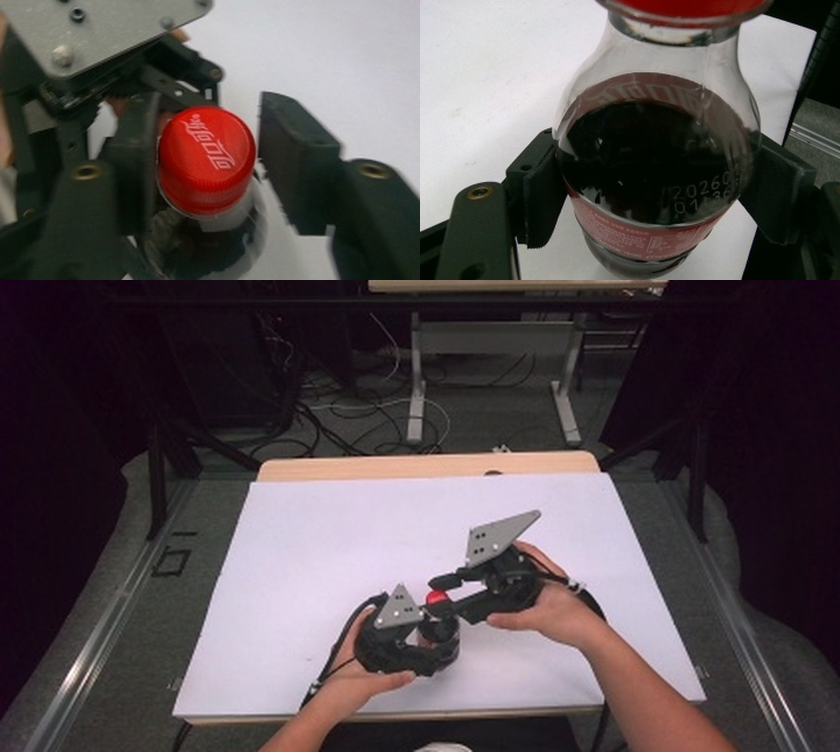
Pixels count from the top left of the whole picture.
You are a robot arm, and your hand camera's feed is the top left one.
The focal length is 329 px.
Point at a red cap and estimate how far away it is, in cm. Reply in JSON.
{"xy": [207, 151], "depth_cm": 10.3}
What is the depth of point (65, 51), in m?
0.091
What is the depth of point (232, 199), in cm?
10.4
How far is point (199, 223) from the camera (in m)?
0.127
